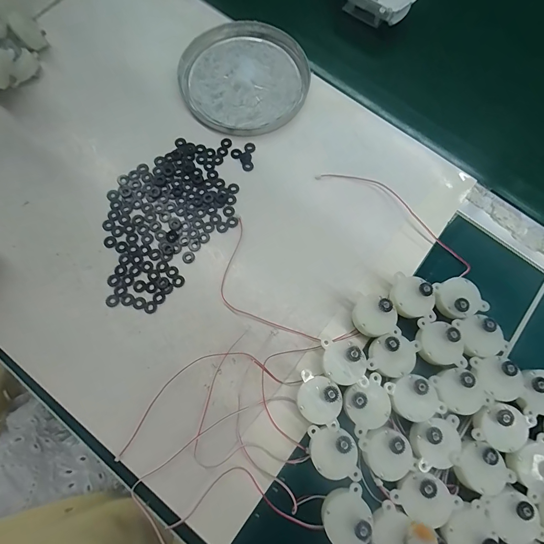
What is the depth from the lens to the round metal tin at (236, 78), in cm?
32.8
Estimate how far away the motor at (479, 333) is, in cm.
25.5
